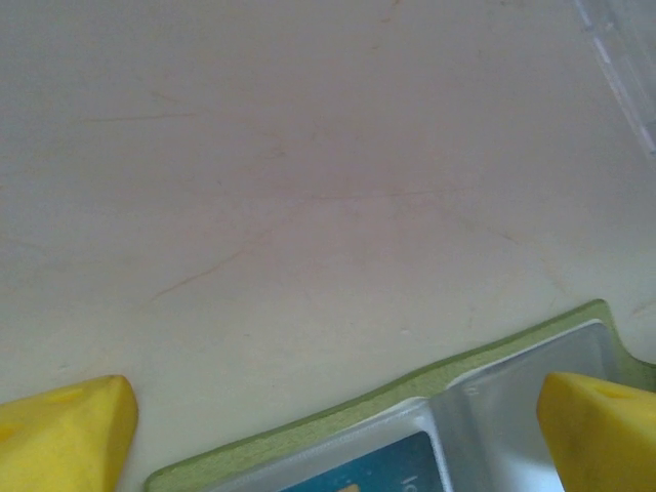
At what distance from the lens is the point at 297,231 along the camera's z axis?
11.6cm

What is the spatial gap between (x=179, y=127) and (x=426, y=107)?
8.1cm

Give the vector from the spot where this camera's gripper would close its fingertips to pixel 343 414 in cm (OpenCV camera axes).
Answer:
(0.3, 1.0, 1.4)

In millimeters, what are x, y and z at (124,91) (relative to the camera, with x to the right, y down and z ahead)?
(-55, -41, 107)

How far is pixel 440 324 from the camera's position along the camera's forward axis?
126mm

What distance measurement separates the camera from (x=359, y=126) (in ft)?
0.42

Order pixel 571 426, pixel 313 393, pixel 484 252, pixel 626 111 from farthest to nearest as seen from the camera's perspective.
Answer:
pixel 626 111 > pixel 484 252 > pixel 313 393 > pixel 571 426

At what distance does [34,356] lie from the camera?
9.1cm

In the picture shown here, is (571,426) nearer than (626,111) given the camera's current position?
Yes

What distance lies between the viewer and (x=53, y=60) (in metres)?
0.10

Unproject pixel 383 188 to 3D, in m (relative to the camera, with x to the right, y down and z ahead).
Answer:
(0.017, -0.018, 0.127)

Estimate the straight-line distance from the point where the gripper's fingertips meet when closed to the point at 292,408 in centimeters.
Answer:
2.0

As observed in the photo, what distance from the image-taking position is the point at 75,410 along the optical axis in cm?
7.5

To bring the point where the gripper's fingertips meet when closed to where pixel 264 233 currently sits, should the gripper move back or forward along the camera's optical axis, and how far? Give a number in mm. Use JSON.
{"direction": "forward", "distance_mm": 19}

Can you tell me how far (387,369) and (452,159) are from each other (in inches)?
2.88

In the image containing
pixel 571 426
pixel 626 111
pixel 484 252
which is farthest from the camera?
pixel 626 111

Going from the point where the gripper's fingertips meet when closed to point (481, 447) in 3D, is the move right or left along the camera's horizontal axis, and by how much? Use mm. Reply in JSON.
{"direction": "right", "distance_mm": 43}

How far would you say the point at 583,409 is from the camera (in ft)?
0.25

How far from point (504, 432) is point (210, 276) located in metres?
0.10

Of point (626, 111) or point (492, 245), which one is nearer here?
point (492, 245)

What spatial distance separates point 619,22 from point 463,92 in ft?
0.32

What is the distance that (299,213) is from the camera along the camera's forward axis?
11.7 cm

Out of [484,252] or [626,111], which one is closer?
[484,252]

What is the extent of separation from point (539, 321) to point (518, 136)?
68 millimetres

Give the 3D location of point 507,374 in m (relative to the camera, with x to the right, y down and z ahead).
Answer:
(0.057, 0.041, 0.127)

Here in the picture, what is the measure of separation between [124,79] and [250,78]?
0.112 ft

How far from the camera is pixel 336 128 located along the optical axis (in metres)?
0.12
